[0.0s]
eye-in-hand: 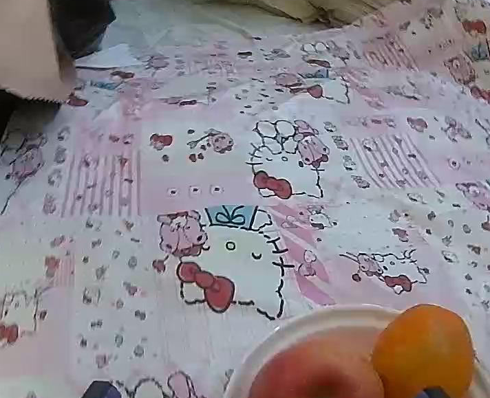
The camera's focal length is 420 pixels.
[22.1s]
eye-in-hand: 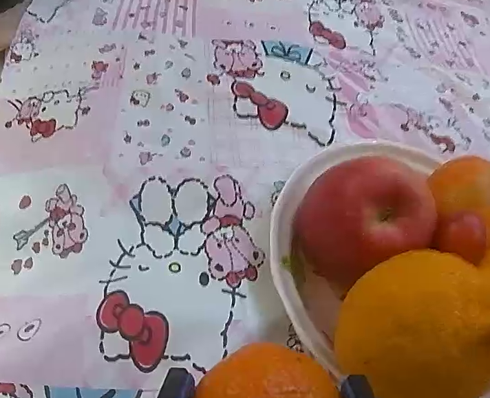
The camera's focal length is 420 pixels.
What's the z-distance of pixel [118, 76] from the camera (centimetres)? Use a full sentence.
As far as I can tell, pixel [118, 76] is 34.0 centimetres from the camera.
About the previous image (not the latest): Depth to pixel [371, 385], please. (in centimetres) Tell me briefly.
Measured from the camera, pixel [371, 385] is 21.1 centimetres away.
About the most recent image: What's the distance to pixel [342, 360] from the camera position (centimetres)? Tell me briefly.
The distance from the camera to pixel [342, 360] is 18.5 centimetres.
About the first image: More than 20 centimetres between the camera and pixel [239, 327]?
yes
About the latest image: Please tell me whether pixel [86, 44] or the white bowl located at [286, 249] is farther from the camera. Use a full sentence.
Depth comparison of pixel [86, 44] and the white bowl located at [286, 249]: the farther is pixel [86, 44].
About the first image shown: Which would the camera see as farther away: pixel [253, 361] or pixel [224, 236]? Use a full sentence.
When pixel [253, 361] and pixel [224, 236] are compared by camera distance, the farther is pixel [224, 236].
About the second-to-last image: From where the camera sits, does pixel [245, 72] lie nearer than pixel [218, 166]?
no
